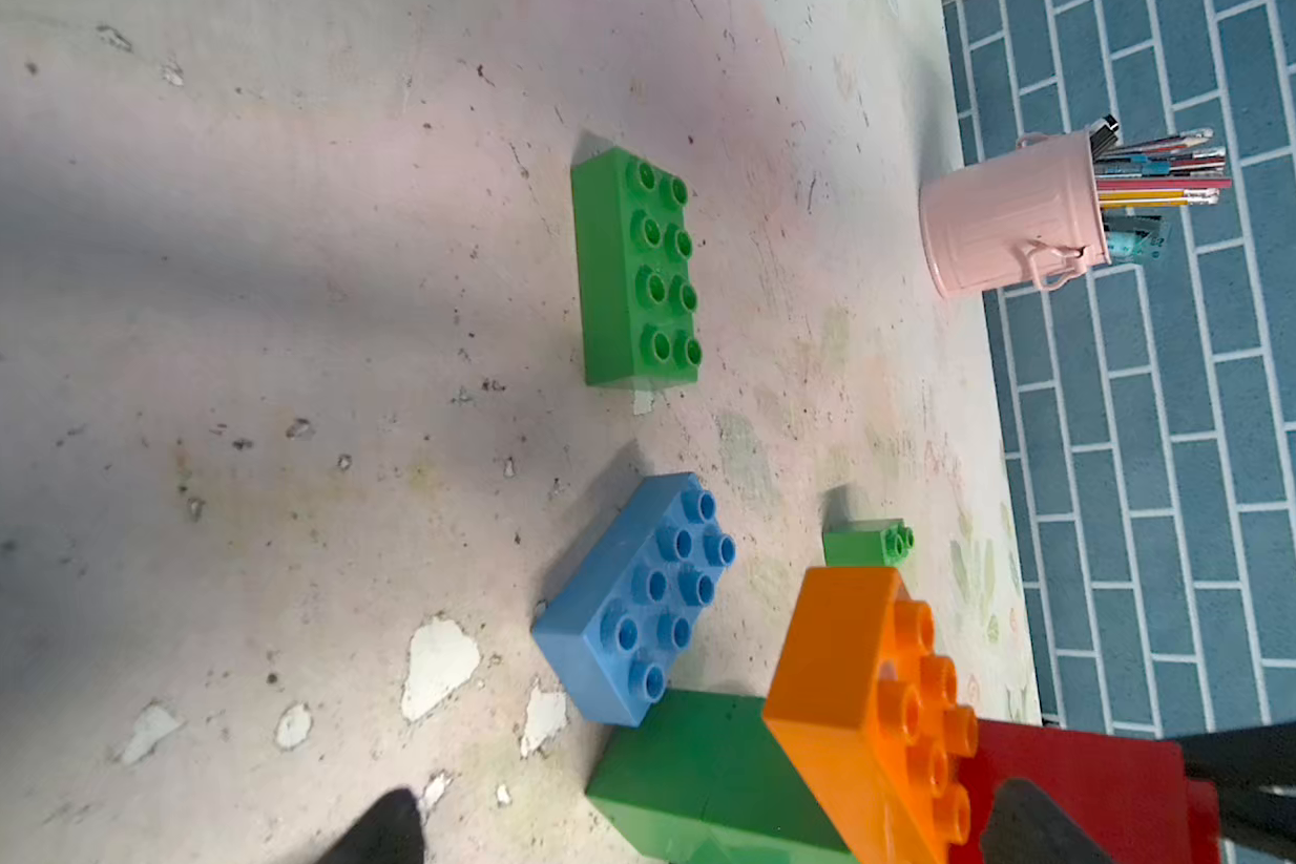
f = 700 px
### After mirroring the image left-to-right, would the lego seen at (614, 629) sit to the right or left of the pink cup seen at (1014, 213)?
right

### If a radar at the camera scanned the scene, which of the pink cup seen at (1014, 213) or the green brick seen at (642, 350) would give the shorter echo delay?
the green brick

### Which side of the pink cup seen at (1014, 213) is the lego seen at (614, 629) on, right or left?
left

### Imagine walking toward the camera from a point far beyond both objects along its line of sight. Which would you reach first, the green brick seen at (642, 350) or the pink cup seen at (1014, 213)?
the pink cup

